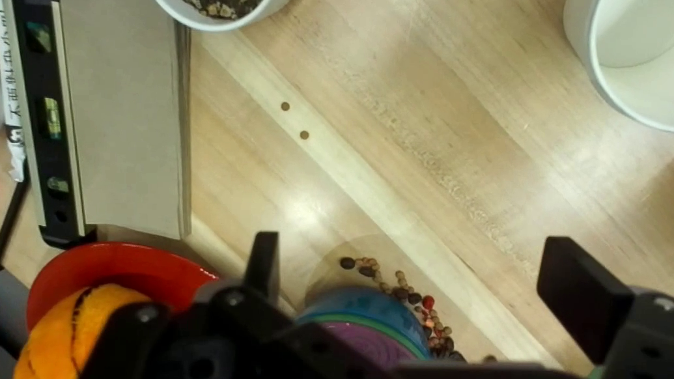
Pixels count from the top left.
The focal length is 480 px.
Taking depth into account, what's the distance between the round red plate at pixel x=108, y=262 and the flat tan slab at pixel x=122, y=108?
12.8 centimetres.
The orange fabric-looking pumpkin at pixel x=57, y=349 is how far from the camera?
33.3 centimetres.
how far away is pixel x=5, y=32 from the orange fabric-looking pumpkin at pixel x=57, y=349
22.6 centimetres.
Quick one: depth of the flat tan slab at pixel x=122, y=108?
32.7 centimetres.
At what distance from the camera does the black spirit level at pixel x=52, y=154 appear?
35.3 centimetres.
